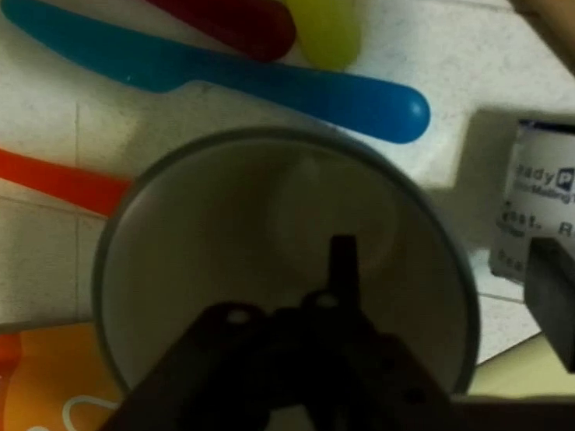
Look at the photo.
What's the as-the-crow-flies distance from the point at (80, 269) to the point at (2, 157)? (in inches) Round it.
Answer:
2 inches
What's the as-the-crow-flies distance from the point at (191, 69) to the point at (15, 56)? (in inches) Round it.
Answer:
3 inches
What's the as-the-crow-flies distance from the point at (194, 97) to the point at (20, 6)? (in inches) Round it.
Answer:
3 inches
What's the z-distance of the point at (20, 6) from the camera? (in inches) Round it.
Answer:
9 inches
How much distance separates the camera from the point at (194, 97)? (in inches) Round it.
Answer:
9 inches
